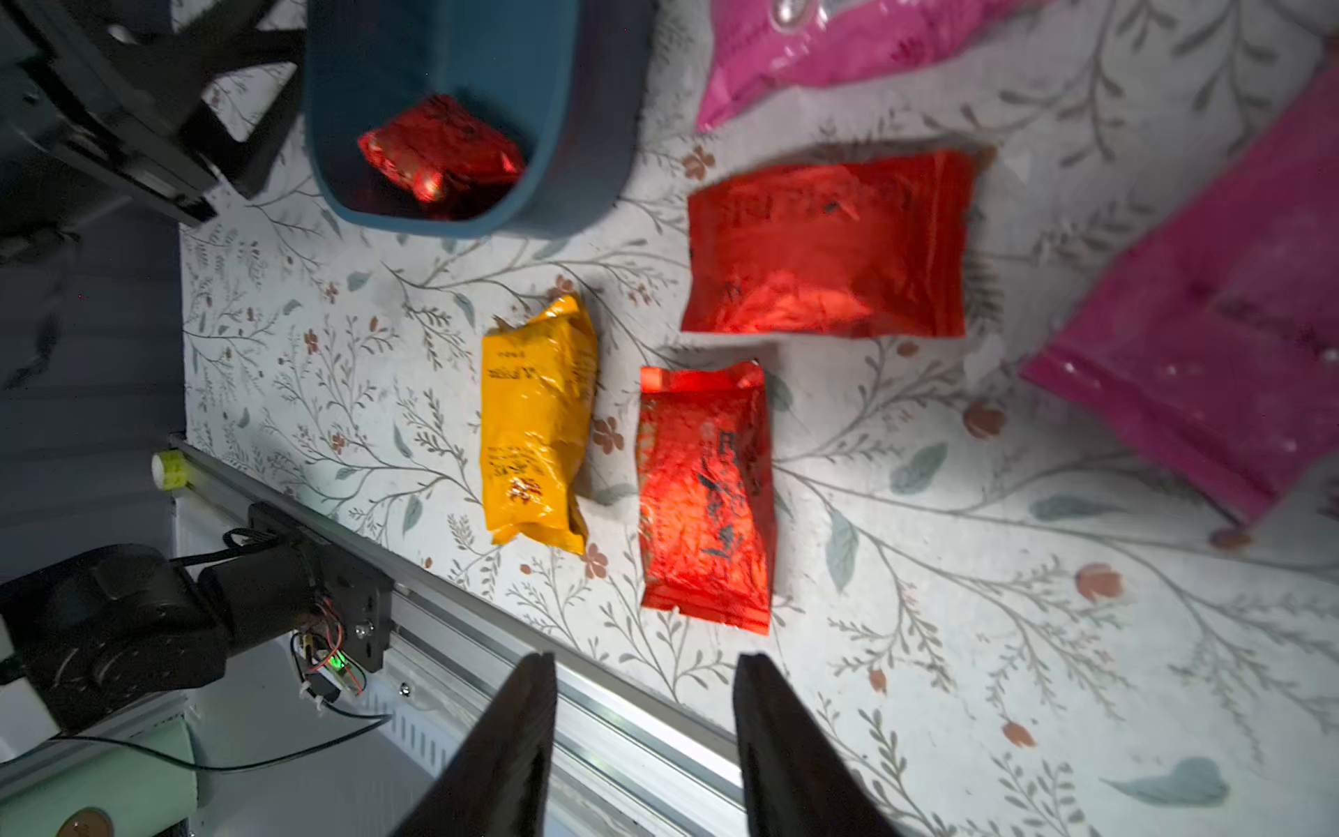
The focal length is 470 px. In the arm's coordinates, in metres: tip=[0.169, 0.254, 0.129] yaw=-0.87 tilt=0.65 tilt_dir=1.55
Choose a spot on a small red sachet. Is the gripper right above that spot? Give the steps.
Small red sachet: pixel (704, 440)
Spot straight below the gripper: (790, 527)
Offset right in the image ≈ -0.029 m
Offset up in the image ≈ 0.036 m
Image right, in the arm's axes = (cos(yaw), sin(yaw)) = (cos(-0.87), sin(-0.87)) = (0.645, -0.764)
Image up, in the arm's axes = (-sin(yaw), cos(yaw)) = (0.764, 0.645)
Move = offset right × image right + offset up × image up = -0.029 × (0.645, -0.764) + 0.036 × (0.764, 0.645) = (0.009, 0.045) m
Target = tip + move = (0.169, 0.254) + (0.009, 0.045) = (0.178, 0.299) m
Distance to move = √(0.009² + 0.045²) = 0.046 m
Lined up (within 0.02 m)? 0.046 ≥ 0.02, so no
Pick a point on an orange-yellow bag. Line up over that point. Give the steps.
Orange-yellow bag: pixel (541, 356)
Spot straight below the gripper: (790, 527)
Offset right in the image ≈ -0.100 m
Offset up in the image ≈ 0.067 m
Image right, in the arm's axes = (cos(yaw), sin(yaw)) = (cos(-0.87), sin(-0.87)) = (0.645, -0.764)
Image up, in the arm's axes = (-sin(yaw), cos(yaw)) = (0.764, 0.645)
Move = offset right × image right + offset up × image up = -0.100 × (0.645, -0.764) + 0.067 × (0.764, 0.645) = (-0.013, 0.120) m
Target = tip + move = (0.169, 0.254) + (-0.013, 0.120) = (0.156, 0.374) m
Distance to move = √((-0.013)² + 0.120²) = 0.121 m
Lined up to begin with (within 0.02 m)? 0.121 ≥ 0.02, so no
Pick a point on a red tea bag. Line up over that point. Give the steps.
Red tea bag: pixel (439, 152)
Spot straight below the gripper: (790, 527)
Offset right in the image ≈ -0.152 m
Offset up in the image ≈ 0.156 m
Image right, in the arm's axes = (cos(yaw), sin(yaw)) = (cos(-0.87), sin(-0.87)) = (0.645, -0.764)
Image up, in the arm's axes = (-sin(yaw), cos(yaw)) = (0.764, 0.645)
Move = offset right × image right + offset up × image up = -0.152 × (0.645, -0.764) + 0.156 × (0.764, 0.645) = (0.021, 0.217) m
Target = tip + move = (0.169, 0.254) + (0.021, 0.217) = (0.190, 0.471) m
Distance to move = √(0.021² + 0.217²) = 0.218 m
Lined up to begin with (within 0.02 m)? 0.218 ≥ 0.02, so no
